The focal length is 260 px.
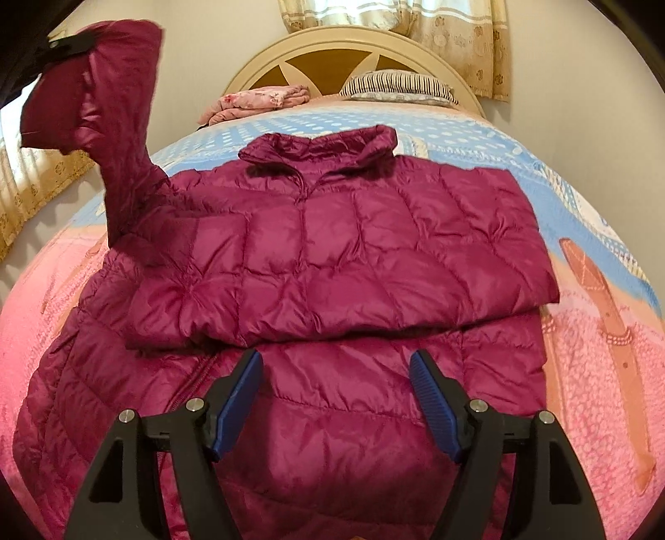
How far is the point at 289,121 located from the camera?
27.22 inches

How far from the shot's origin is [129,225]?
0.173 m

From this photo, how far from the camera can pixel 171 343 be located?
129mm

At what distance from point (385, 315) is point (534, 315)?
0.333ft

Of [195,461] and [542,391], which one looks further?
[542,391]

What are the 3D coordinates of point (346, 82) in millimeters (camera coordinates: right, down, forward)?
(71, -1256, 1189)

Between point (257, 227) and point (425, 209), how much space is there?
133 millimetres

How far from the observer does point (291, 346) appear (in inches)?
5.33

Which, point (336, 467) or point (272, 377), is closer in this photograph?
point (336, 467)

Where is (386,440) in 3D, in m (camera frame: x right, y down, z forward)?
(0.022, 0.067, 0.095)

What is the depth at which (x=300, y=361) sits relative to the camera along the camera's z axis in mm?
128

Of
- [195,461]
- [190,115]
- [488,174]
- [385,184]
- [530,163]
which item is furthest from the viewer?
[190,115]

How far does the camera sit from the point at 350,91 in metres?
1.025

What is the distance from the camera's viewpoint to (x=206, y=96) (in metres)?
1.398

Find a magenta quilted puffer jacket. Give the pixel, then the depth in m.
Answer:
[333, 249], 0.176 m

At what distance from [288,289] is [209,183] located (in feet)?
0.652

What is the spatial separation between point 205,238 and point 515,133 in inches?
72.95

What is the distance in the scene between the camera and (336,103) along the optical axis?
98.7 cm
